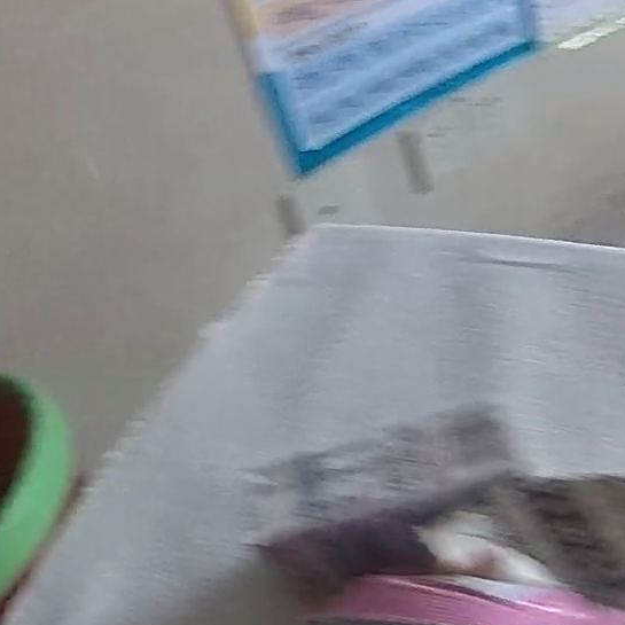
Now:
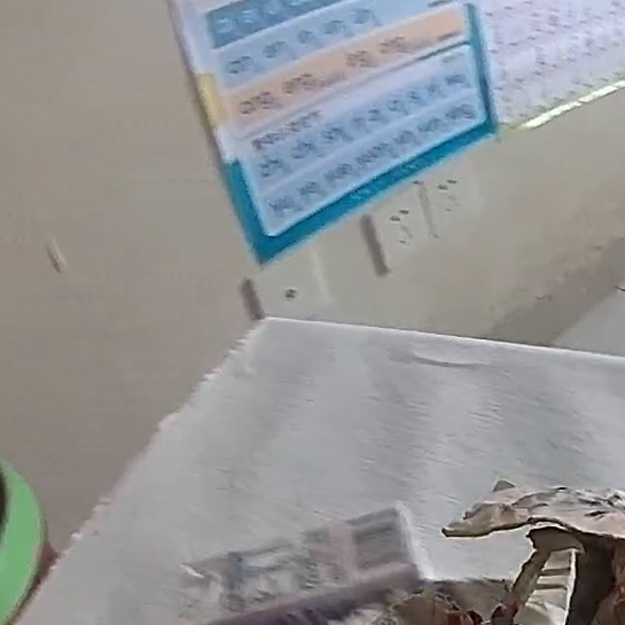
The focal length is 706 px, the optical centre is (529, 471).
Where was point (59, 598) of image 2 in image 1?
[95, 523]
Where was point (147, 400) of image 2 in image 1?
[179, 323]
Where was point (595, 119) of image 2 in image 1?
out of view
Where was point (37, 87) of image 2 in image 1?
out of view
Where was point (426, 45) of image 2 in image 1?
out of view
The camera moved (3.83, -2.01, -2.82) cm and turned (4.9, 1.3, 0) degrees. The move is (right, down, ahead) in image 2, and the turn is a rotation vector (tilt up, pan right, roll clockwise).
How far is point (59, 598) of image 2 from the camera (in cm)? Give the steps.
In image 1: (95, 523)
Lens distortion: too large to triangulate
Depth ≈ 35.0 cm
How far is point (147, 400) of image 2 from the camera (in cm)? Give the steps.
In image 1: (179, 323)
Lens distortion: too large to triangulate
Depth ≈ 66.9 cm
